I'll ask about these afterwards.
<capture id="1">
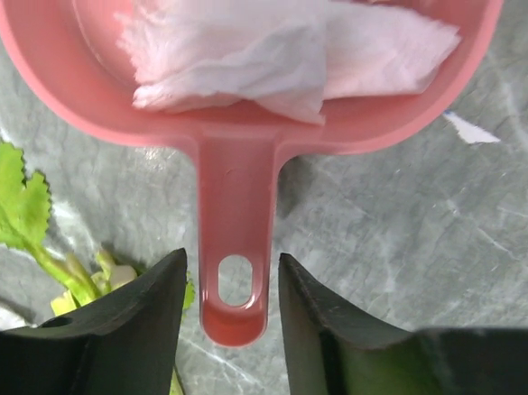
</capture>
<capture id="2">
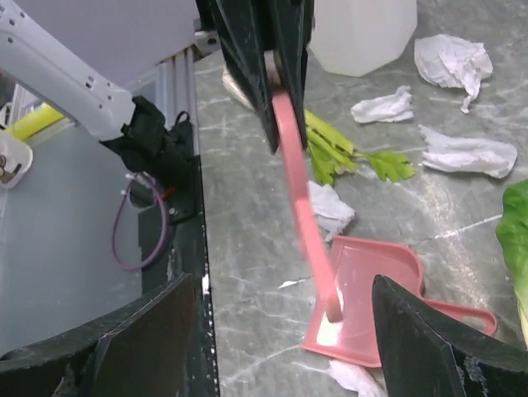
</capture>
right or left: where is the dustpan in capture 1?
Left.
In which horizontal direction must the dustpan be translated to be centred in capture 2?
Left.
